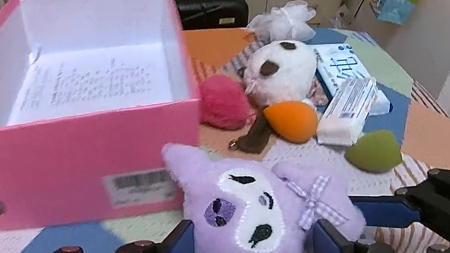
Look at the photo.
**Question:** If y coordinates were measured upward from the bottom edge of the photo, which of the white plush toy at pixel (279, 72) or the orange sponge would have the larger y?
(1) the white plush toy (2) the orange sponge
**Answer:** 1

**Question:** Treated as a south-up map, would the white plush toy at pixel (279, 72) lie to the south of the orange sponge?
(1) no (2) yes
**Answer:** 2

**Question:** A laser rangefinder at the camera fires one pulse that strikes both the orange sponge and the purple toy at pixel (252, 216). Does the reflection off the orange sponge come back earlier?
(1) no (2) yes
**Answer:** 1

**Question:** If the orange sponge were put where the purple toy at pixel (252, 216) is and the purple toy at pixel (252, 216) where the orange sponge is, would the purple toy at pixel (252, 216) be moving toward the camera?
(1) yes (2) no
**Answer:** 2

